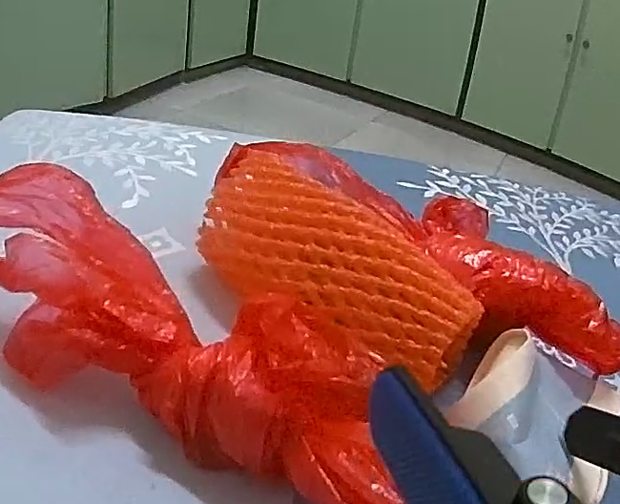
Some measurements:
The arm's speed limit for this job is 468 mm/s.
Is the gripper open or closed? The gripper is open.
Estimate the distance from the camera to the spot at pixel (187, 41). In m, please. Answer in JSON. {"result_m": 2.033}
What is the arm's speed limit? The arm's speed limit is 468 mm/s.
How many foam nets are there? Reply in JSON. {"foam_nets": 1}
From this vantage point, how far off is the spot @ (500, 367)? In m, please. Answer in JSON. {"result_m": 0.198}
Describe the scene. Crumpled, twisted red plastic and an orange foam net lie on a grey and white surface with a white leafy pattern. A pale, curved strip-like item is near the gripper at the lower right. Green cabinets and a light tiled floor are in the background.
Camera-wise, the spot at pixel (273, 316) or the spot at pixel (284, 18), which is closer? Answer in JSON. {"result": "spot at pixel (273, 316)"}
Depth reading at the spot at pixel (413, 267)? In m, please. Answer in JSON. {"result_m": 0.232}
